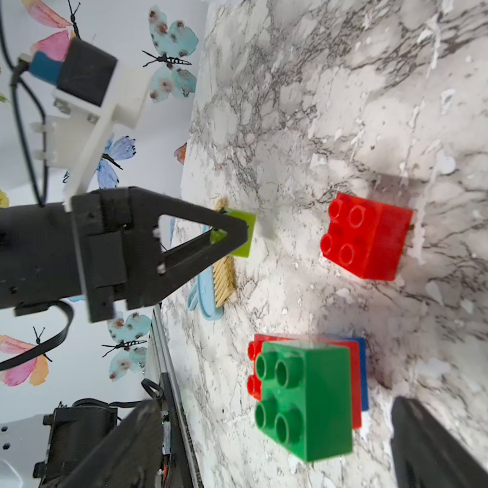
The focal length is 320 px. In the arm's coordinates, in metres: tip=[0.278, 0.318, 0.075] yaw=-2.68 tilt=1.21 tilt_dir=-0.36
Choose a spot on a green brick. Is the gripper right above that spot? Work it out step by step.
Green brick: at (303, 399)
Where the gripper would land: (319, 415)
Gap right in the picture: about -0.004 m
Gap up in the picture: about 0.004 m
Picture right, in the arm's axes = (cos(yaw), sin(yaw)) = (cos(-2.68), sin(-2.68)) = (-0.895, -0.445)
Picture up, in the arm's axes = (-sin(yaw), cos(yaw)) = (0.445, -0.895)
Move = gap right * picture right + gap up * picture up = -0.004 * (-0.895, -0.445) + 0.004 * (0.445, -0.895) = (0.005, -0.002) m
New position = tip + move = (0.278, 0.318) + (0.005, -0.002) = (0.283, 0.316) m
Distance to move = sqrt(0.005^2 + (-0.002)^2) = 0.005 m
Lined up (within 0.02 m)? 0.005 < 0.02, so yes
